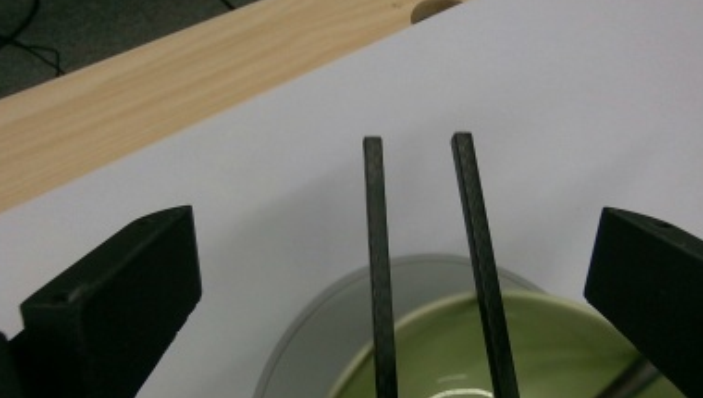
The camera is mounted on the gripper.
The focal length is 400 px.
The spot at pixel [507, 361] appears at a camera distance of 10.5 cm.
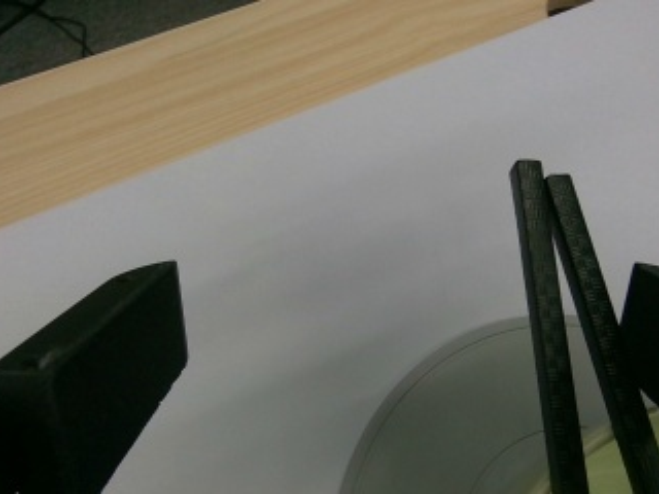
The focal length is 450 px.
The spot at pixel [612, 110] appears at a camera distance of 19.6 cm.
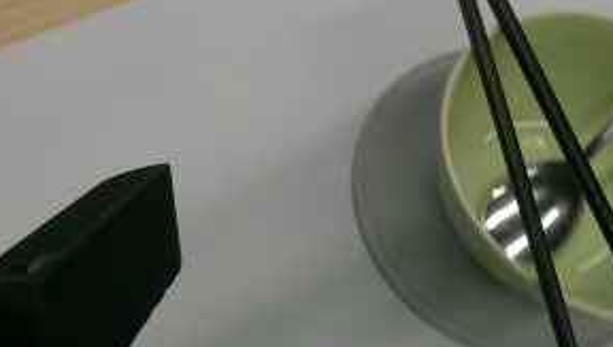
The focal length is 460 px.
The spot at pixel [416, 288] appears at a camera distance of 20.1 cm.
